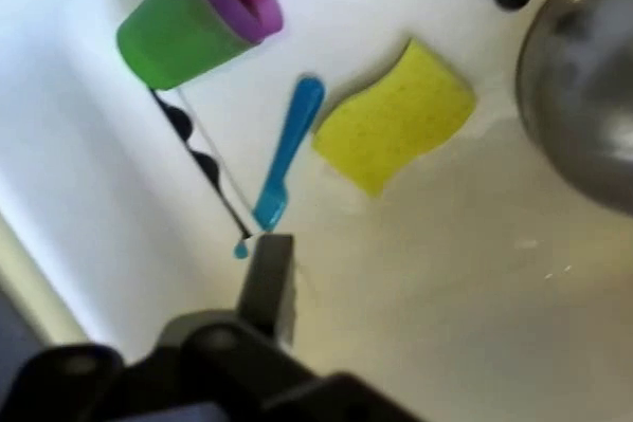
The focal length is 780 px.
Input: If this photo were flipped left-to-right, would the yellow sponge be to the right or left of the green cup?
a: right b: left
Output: b: left
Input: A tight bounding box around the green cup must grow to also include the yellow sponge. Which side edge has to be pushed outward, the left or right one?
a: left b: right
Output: b: right
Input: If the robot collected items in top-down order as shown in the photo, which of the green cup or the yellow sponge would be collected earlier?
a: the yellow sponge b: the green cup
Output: b: the green cup
